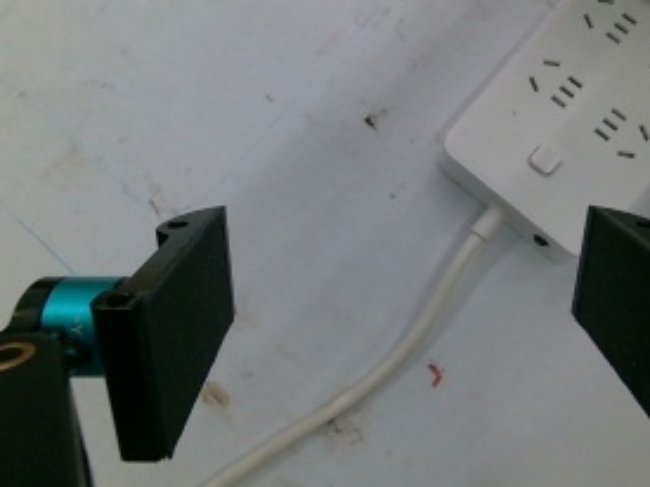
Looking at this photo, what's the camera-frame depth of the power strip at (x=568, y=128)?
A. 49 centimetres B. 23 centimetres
B.
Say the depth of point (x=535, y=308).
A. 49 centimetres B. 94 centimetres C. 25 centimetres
C.
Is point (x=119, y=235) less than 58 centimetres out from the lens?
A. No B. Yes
B.
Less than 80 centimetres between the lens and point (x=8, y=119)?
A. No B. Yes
B.
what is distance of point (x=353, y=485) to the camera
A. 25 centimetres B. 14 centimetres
A.
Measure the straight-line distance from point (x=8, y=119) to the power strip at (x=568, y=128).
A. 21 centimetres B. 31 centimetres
B.
